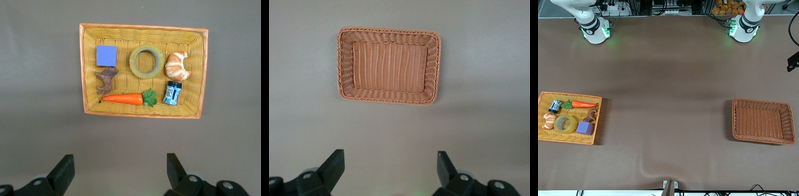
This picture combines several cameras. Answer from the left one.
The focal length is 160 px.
the tape at pixel (x=132, y=61) horizontal side vs hand: Right.
horizontal and vertical TCP correction for the yellow basket at pixel (x=142, y=26): Right: 5 cm and up: 24 cm.
remaining stroke from the gripper tips to the tape at pixel (x=132, y=61): 36 cm.
